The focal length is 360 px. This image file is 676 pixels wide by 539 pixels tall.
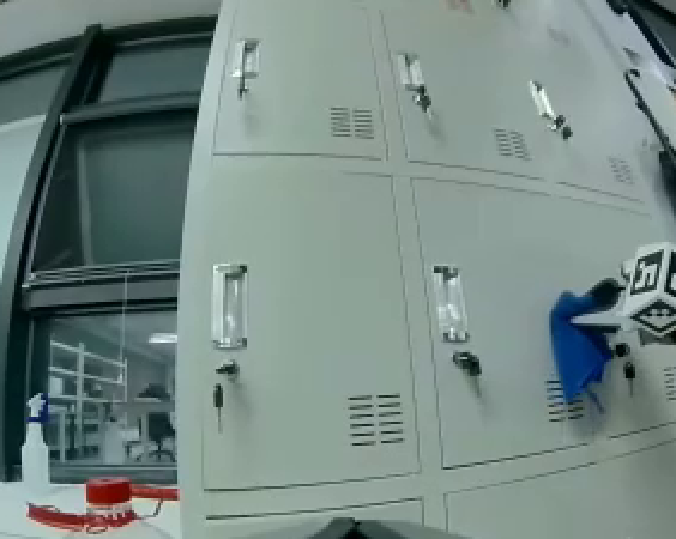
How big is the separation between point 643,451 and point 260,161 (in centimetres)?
74.4

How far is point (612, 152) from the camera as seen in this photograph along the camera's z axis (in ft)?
2.22

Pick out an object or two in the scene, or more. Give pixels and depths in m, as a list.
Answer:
- lockers (322, 343): 0.423 m
- cloth (581, 343): 0.450 m

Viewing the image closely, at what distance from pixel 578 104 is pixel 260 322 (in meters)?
0.82

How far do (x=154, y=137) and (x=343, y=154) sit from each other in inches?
41.57

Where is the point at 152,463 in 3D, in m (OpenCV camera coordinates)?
(-0.534, 0.525, 0.856)

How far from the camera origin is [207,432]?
361mm

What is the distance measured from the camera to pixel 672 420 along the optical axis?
17.92 inches

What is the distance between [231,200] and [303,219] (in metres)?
0.10

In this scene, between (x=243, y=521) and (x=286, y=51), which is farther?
(x=286, y=51)

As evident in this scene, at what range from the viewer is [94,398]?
0.92 m

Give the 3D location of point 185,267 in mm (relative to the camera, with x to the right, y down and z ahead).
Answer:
(-187, -7, 435)

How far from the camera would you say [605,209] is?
1.974ft

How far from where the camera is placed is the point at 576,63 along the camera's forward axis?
79.5cm

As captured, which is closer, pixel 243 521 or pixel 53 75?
pixel 243 521

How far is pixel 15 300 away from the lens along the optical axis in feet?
3.37

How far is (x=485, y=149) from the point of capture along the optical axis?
59.5cm

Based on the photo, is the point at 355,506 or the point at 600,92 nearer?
the point at 355,506
